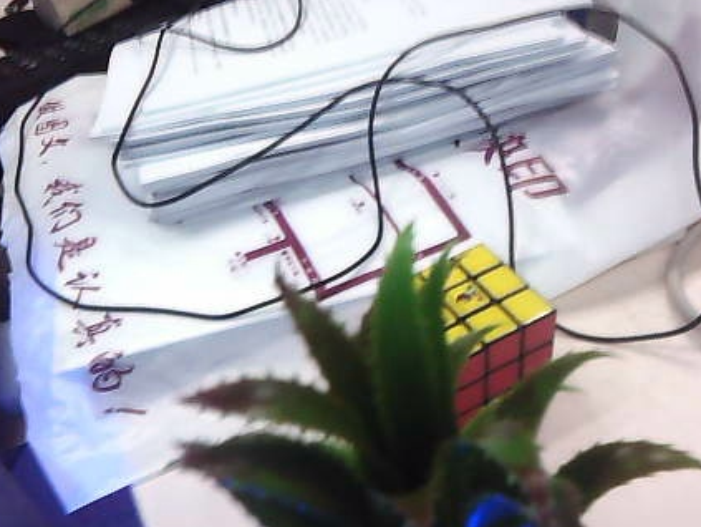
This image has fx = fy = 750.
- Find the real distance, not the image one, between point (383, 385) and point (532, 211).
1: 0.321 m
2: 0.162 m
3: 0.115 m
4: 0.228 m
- 1: 0.321 m
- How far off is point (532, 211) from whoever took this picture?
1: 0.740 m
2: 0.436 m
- 2: 0.436 m
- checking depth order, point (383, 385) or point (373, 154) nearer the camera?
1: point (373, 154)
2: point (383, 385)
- 2: point (383, 385)
